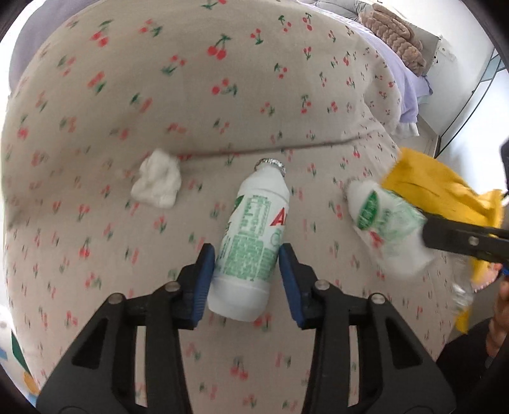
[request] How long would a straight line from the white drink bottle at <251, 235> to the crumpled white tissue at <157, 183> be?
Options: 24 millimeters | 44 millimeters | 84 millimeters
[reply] 84 millimeters
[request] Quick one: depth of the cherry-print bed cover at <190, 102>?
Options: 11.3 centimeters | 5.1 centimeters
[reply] 11.3 centimeters
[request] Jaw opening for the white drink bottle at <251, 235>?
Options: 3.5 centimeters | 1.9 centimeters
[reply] 3.5 centimeters
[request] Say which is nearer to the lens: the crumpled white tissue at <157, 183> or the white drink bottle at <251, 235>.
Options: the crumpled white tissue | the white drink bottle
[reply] the white drink bottle
